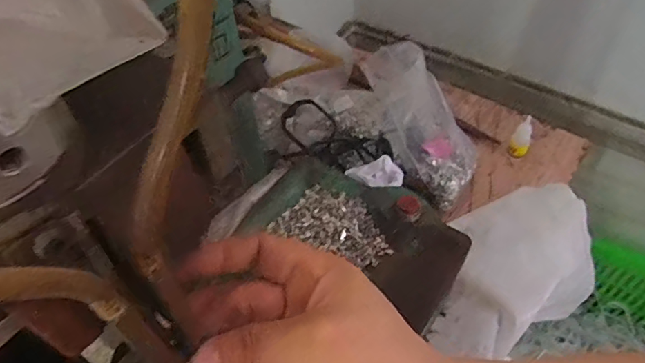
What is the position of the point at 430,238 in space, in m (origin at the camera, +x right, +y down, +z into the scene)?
(0.106, 0.056, 0.456)

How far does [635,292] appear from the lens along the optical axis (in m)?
1.401

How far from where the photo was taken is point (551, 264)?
536mm

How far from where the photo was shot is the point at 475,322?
0.471 m

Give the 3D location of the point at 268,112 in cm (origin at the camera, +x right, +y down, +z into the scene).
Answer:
(-8.2, -10.5, 70.1)

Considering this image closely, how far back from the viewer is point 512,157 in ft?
2.339

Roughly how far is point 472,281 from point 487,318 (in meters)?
0.039

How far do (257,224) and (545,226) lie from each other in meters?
0.347

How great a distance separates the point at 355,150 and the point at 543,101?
4.369ft

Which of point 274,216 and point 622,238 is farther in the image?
point 622,238

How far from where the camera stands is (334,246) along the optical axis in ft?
1.473

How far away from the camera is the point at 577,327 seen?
3.856 ft

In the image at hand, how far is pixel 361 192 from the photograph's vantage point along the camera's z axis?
0.502m

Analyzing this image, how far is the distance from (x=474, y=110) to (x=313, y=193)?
44.8 centimetres

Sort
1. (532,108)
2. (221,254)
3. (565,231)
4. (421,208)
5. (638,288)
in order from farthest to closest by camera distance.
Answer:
(532,108) → (638,288) → (565,231) → (421,208) → (221,254)

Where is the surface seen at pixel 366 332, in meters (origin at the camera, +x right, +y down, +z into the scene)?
(0.020, 0.068, 0.211)

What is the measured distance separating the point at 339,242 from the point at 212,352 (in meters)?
0.249

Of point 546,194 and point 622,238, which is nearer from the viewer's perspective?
point 546,194

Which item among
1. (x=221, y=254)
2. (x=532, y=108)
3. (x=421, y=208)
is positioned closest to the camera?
(x=221, y=254)

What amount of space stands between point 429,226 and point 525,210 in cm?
17.5

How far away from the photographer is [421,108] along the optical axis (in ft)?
2.141

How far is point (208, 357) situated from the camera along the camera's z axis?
0.214 m

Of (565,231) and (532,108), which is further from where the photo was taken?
(532,108)
